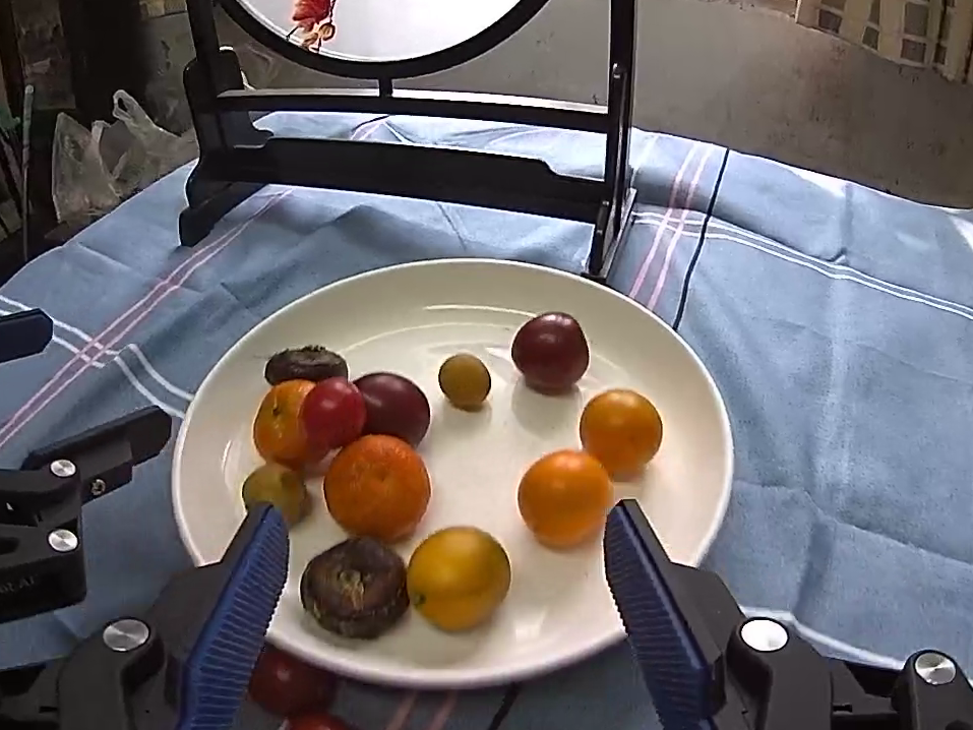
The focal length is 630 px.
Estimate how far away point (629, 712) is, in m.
0.198
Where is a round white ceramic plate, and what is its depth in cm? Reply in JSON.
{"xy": [700, 475], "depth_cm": 25.1}
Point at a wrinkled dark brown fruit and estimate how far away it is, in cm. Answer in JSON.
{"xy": [354, 589], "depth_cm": 21.7}
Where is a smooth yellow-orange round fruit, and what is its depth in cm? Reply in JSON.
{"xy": [458, 579], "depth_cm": 20.7}
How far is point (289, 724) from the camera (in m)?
0.201
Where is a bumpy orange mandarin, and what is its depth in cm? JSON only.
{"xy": [376, 487], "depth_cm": 24.3}
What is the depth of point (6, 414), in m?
0.338
